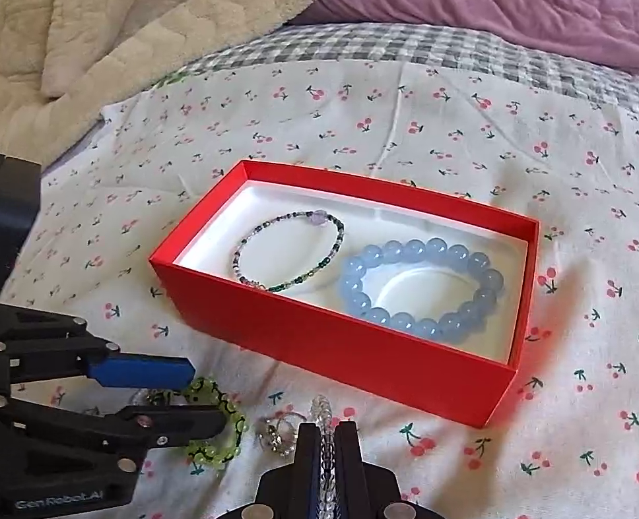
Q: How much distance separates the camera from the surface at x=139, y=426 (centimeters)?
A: About 14.0 centimeters.
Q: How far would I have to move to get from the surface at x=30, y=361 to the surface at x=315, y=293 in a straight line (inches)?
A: About 5.6 inches.
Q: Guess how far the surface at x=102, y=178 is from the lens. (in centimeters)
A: About 38.5 centimeters.
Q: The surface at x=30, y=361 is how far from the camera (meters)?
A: About 0.149 meters.
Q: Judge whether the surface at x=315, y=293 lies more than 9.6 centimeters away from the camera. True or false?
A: True.
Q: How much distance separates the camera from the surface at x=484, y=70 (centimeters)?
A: About 35.8 centimeters.
